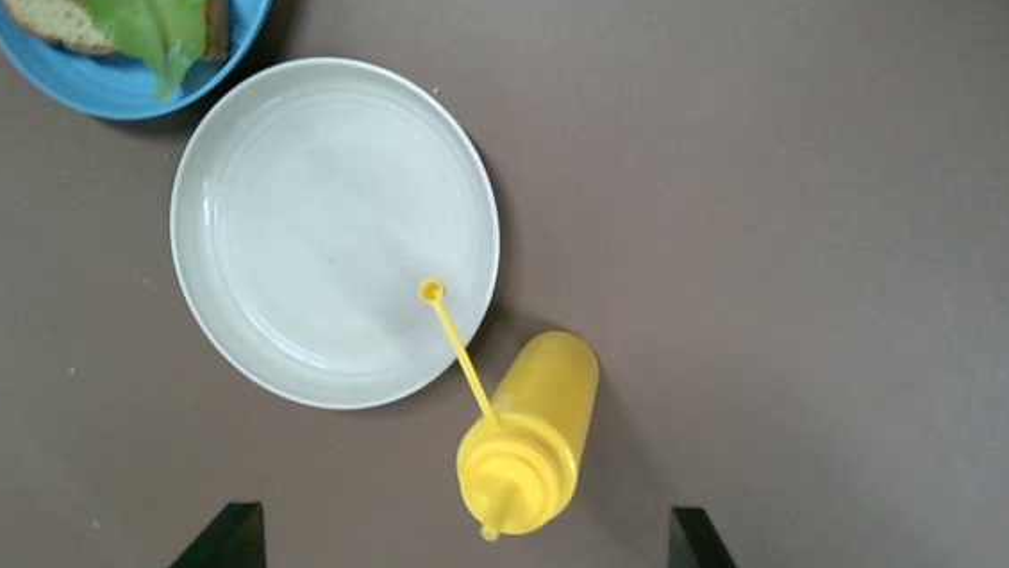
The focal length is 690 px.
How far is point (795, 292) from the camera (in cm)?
37.2
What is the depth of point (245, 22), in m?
0.393
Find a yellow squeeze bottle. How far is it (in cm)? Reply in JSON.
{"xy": [520, 454], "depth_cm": 25.9}
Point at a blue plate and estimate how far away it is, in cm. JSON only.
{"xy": [108, 88], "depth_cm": 41.1}
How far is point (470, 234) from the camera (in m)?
0.388
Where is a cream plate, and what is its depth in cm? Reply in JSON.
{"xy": [329, 188], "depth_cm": 40.6}
